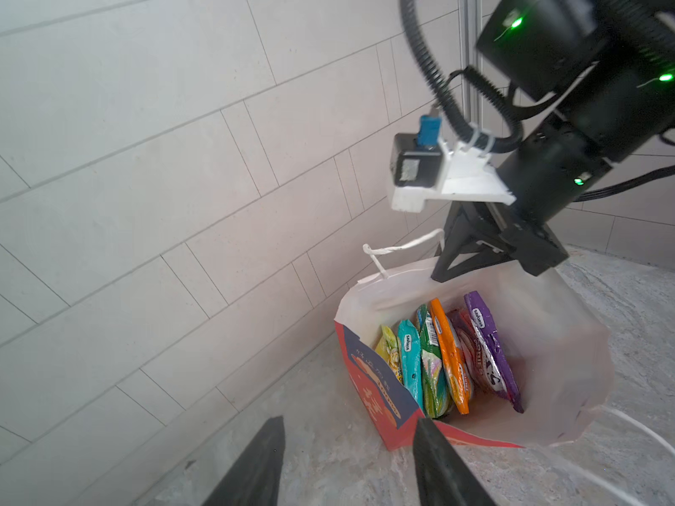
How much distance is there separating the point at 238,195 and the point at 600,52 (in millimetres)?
450

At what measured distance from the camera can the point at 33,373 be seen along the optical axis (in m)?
0.390

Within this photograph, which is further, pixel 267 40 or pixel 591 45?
pixel 267 40

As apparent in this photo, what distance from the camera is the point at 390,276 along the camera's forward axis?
0.341 metres

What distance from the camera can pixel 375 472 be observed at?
40.2cm

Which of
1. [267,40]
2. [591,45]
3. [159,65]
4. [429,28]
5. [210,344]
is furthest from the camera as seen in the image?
[429,28]

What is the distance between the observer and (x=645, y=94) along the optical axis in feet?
0.575

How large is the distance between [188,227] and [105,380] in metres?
0.253

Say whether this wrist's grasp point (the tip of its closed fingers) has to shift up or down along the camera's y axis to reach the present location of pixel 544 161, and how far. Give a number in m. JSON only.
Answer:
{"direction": "up", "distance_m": 0.122}

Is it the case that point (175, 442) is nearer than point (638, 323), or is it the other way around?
point (638, 323)

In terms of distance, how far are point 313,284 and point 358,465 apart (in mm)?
322

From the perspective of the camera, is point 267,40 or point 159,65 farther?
point 267,40

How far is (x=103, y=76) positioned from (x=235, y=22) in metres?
0.179

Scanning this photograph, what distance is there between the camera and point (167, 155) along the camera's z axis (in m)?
0.414

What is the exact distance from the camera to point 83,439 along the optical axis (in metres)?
0.442

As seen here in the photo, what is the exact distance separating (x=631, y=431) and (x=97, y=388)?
758 mm

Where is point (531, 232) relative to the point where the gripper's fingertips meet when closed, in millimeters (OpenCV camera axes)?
(156, -71, 134)

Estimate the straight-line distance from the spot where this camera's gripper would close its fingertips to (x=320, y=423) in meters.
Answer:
0.459

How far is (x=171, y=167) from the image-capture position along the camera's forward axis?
420 millimetres

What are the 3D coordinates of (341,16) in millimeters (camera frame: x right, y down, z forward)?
(7, -368, 492)

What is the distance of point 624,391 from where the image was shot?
377 mm

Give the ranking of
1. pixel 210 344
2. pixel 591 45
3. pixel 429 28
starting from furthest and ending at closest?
pixel 429 28 → pixel 210 344 → pixel 591 45

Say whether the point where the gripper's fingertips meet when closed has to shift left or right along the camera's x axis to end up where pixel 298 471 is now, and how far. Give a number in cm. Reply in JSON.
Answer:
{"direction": "left", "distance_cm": 6.5}

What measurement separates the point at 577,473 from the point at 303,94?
64.4 centimetres

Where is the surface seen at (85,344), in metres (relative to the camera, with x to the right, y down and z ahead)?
(-0.361, 0.123, 0.414)

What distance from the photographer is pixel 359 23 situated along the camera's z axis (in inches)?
20.24

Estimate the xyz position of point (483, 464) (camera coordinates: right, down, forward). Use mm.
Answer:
(202, 272, 367)
